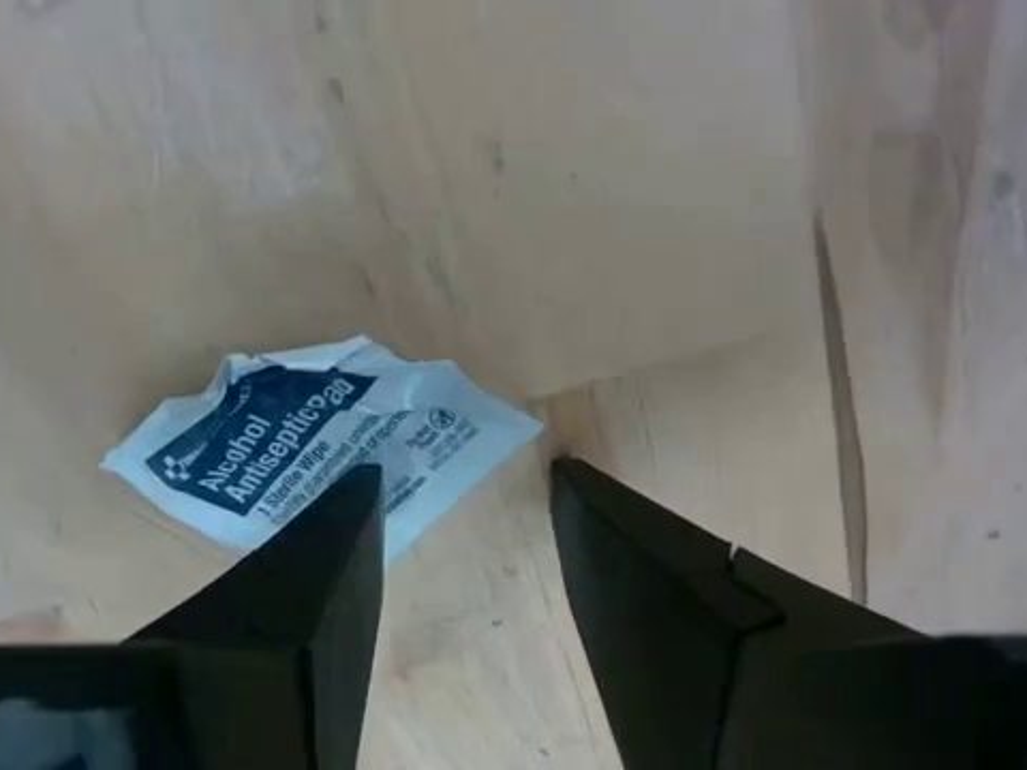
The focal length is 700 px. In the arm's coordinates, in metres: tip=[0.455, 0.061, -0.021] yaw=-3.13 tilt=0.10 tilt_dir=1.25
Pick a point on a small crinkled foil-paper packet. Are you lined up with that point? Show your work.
Small crinkled foil-paper packet: at (311, 445)
Going straight down, the gripper lands at: (490, 503)
Offset right in the image: about -0.024 m
Offset up in the image: about 0.018 m
Image right, in the arm's axes = (cos(yaw), sin(yaw)) = (cos(-3.13), sin(-3.13)) = (-1.000, -0.012)
Image up, in the arm's axes = (-sin(yaw), cos(yaw)) = (0.012, -1.000)
Move = offset right * image right + offset up * image up = -0.024 * (-1.000, -0.012) + 0.018 * (0.012, -1.000) = (0.024, -0.018) m
New position = tip + move = (0.455, 0.061) + (0.024, -0.018) = (0.479, 0.043) m
Length of the move = sqrt(0.024^2 + (-0.018)^2) = 0.030 m
Lined up (within 0.02 m)? 0.030 >= 0.02, so no
